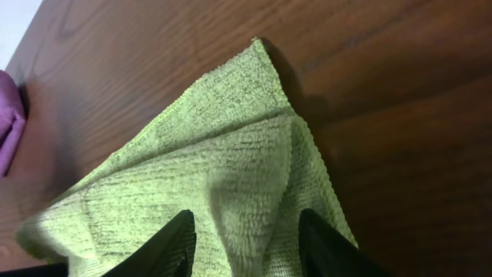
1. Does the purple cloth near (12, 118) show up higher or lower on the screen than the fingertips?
higher
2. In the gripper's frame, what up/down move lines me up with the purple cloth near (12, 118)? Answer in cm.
down by 5.1 centimetres
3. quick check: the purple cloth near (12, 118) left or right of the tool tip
left
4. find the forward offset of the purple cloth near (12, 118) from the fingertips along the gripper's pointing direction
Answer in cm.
25.8 centimetres
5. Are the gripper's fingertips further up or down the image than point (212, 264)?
up
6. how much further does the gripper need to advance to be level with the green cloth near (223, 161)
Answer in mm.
18 millimetres
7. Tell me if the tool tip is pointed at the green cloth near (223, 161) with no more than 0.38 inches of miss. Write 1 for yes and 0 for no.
0
